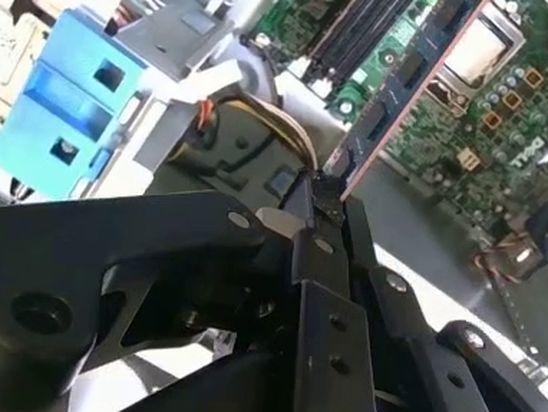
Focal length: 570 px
1. How far back from the lens is the spot at 314,317?
8.9 centimeters
2. camera to the spot at 144,147 longer than camera to the spot at 106,6?
yes
3. Compute the norm of the vector from the spot at 144,147 to the spot at 157,332.
19.5 centimeters
